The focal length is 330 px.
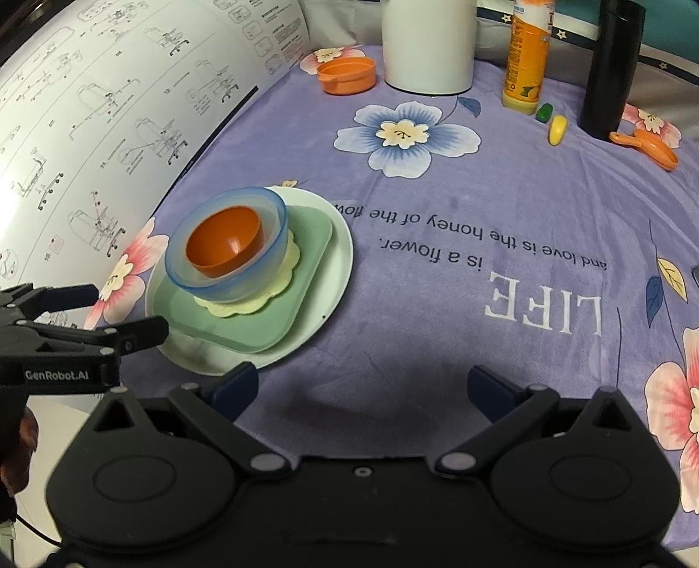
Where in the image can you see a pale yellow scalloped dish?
(227,308)

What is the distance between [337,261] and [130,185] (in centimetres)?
32.0

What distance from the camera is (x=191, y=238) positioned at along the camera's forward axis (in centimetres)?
23.7

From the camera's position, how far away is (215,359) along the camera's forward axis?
0.734ft

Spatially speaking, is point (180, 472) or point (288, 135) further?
point (288, 135)

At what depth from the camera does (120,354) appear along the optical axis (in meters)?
0.140

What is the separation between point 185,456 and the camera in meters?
0.052

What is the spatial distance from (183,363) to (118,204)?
26.7cm

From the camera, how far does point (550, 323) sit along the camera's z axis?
0.712 ft

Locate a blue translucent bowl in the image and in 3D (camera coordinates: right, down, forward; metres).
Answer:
[271,245], at (-0.060, -0.029, 0.209)

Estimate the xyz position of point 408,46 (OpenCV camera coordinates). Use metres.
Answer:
(0.067, -0.344, 0.362)

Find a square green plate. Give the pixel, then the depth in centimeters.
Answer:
(306, 245), 26.4 centimeters

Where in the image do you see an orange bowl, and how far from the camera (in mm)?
(223, 245), 252 mm

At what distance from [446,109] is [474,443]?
0.442m

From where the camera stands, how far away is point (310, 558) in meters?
0.034

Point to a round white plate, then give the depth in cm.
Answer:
(337,280), 23.6 cm

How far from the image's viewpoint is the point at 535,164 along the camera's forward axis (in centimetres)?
31.7

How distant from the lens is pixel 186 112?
1.210ft

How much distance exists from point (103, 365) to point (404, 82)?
496 millimetres

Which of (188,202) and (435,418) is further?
(188,202)

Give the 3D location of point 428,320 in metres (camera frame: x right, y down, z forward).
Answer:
(0.048, 0.022, 0.231)

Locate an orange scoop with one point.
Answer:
(647, 147)

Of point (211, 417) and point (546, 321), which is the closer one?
point (211, 417)
